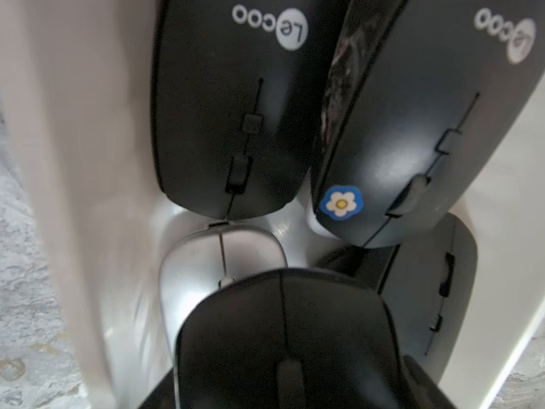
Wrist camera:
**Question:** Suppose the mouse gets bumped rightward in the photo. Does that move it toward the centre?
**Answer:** no

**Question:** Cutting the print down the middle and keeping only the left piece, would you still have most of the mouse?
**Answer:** no

